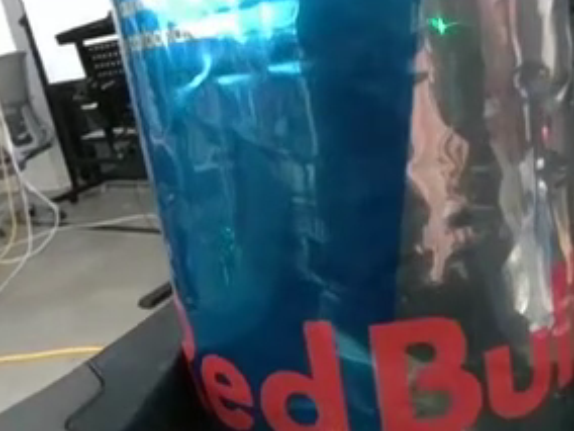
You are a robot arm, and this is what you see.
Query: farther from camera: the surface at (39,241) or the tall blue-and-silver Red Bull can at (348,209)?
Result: surface at (39,241)
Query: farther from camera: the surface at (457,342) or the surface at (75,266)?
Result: surface at (75,266)
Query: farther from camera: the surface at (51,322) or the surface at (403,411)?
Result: surface at (51,322)
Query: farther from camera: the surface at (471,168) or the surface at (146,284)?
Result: surface at (146,284)
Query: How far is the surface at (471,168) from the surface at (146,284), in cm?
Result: 305
